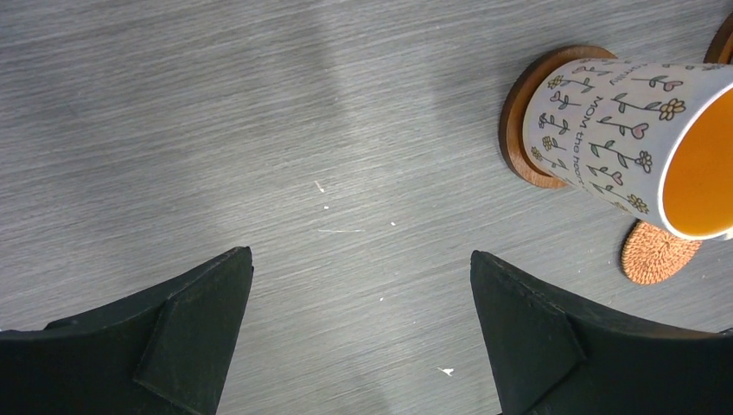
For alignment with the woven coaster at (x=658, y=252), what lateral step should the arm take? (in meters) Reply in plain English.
The TCP must translate sideways to align with the woven coaster at (x=658, y=252), by 0.300 m right.

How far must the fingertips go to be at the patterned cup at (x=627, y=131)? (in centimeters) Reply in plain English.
The patterned cup at (x=627, y=131) sits 15.6 cm from the gripper's fingertips.

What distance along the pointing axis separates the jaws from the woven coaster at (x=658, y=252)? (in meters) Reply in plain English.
Looking down the gripper's axis, the fingertips are behind the woven coaster at (x=658, y=252) by 0.126 m.

